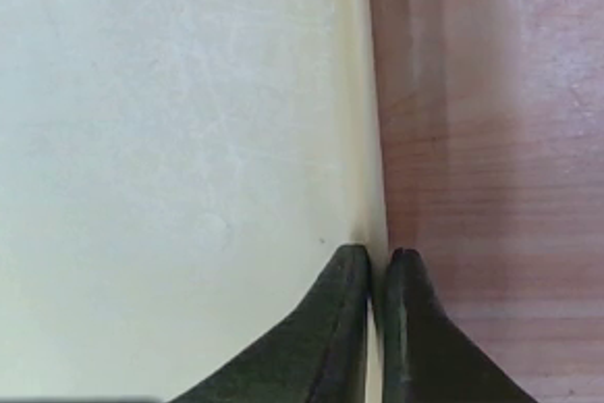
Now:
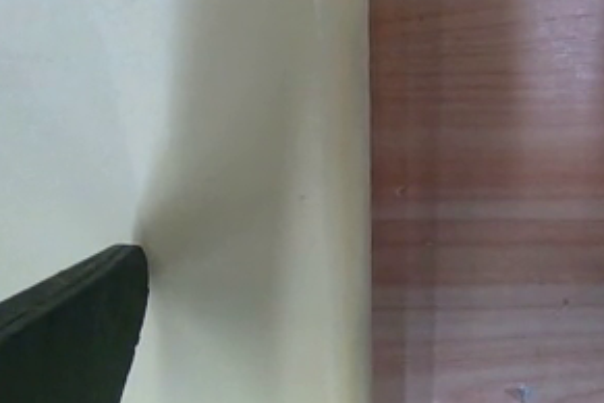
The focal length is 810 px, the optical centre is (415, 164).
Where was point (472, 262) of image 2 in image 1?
hidden
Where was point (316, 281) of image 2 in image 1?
hidden
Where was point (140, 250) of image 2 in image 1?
moved
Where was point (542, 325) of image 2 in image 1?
out of view
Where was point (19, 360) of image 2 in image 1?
on the gripper
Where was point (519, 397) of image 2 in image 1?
out of view
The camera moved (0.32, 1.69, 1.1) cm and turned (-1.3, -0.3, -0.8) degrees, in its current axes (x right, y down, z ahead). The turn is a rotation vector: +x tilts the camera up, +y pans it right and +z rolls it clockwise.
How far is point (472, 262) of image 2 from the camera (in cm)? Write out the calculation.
In image 1: hidden, so can't triangulate
Estimated depth ≈ 15.2 cm
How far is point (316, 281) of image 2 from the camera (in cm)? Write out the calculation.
In image 1: hidden, so can't triangulate
Estimated depth ≈ 15.3 cm
